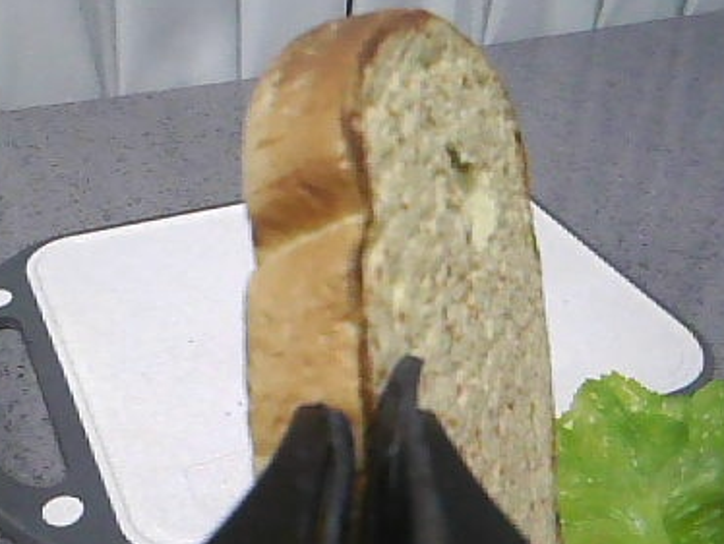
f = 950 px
deeper of the surface at (403, 424) and the slice seen at (413, 225):
The slice seen at (413, 225).
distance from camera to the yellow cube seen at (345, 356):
Not in the image.
distance camera to the surface at (337, 151):
5 in.
the surface at (153, 314) z distance from camera:
19 in.
